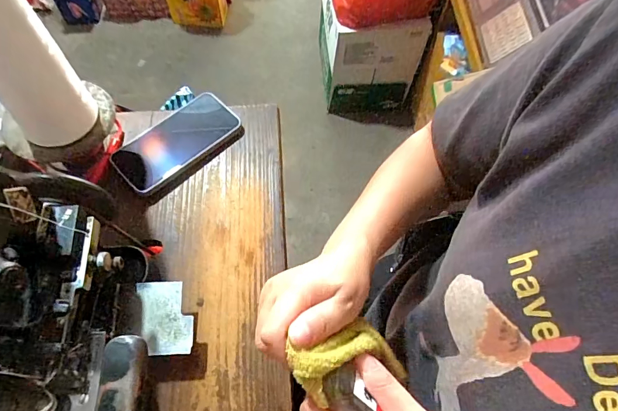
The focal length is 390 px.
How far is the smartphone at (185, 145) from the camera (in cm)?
47.2
